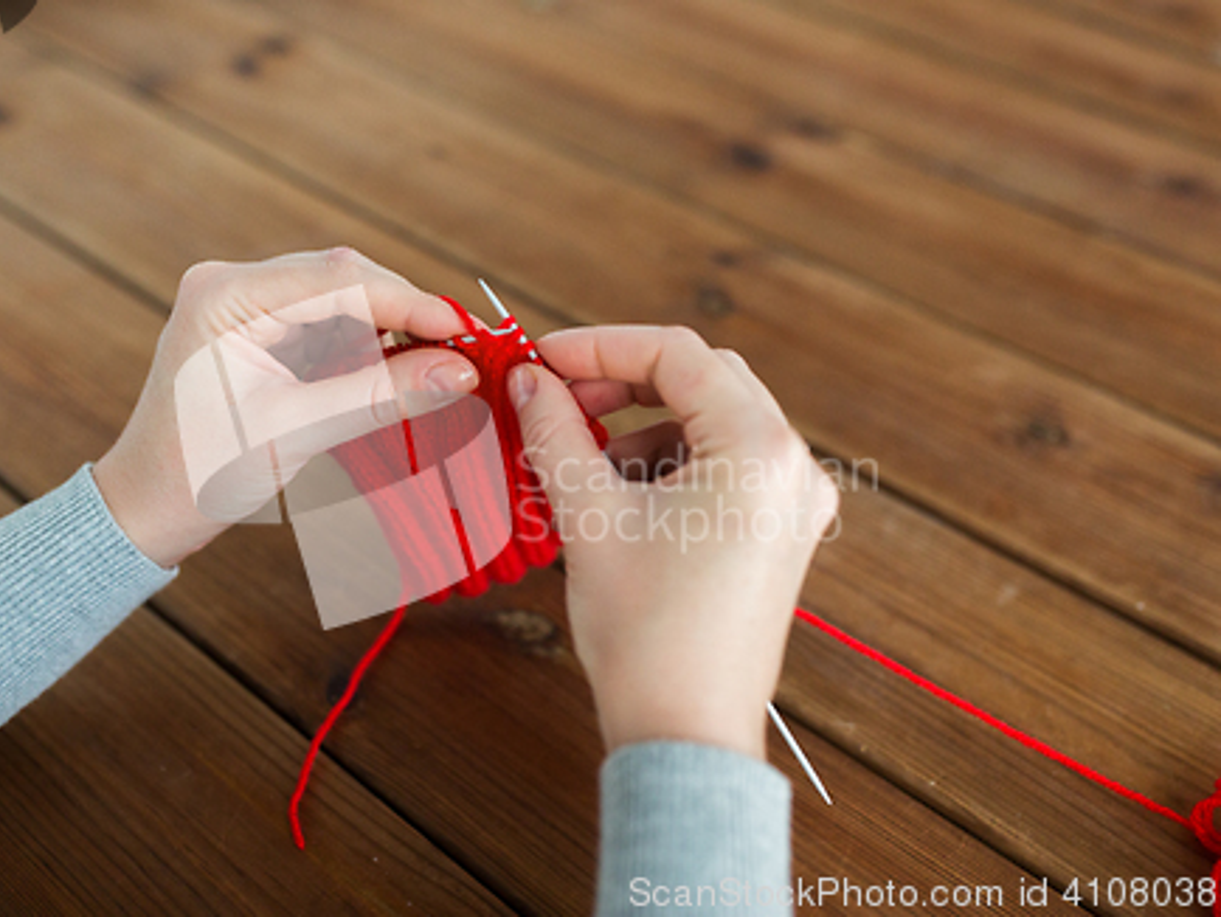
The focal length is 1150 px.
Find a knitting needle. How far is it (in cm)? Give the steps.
Pixel: (772, 707)
Opposite edges: (479, 279), (828, 803)
Span in pixels = sqrt((828 - 479)^2 + (803 - 279)^2) = 630 px
Actual span ≈ 23.0 cm
Depth = focal length * actual span / span in pixels = 1150 * 23.0 / 630 = 42.0 cm
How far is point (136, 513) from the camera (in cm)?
41.9
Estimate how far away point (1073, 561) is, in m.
0.47
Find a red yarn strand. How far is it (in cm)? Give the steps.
Pixel: (988, 718)
Opposite edges: (797, 611), (1191, 825)
Span in pixels = sqrt((1191 - 797)^2 + (825 - 611)^2) = 448 px
Actual span ≈ 17.1 cm
Depth = focal length * actual span / span in pixels = 1150 * 17.1 / 448 = 43.9 cm
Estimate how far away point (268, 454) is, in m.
0.41
